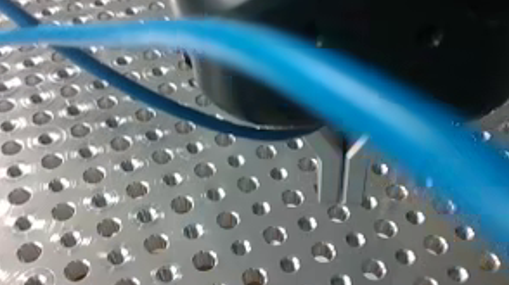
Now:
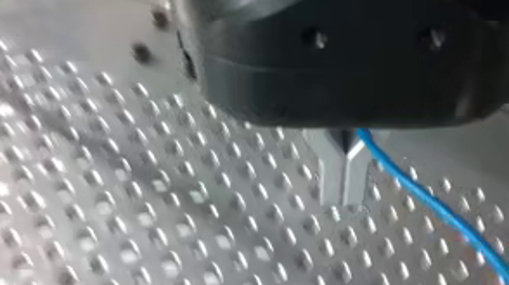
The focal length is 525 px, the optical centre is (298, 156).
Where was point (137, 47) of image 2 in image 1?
out of view
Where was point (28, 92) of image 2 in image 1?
out of view
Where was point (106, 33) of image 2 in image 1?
out of view
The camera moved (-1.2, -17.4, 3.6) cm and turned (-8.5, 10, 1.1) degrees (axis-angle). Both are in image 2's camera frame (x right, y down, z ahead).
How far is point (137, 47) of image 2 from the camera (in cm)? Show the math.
Match in image 1: out of view, so can't triangulate
Depth ≈ 30.8 cm
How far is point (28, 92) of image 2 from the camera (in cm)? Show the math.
Match in image 1: out of view, so can't triangulate
Depth ≈ 28.1 cm
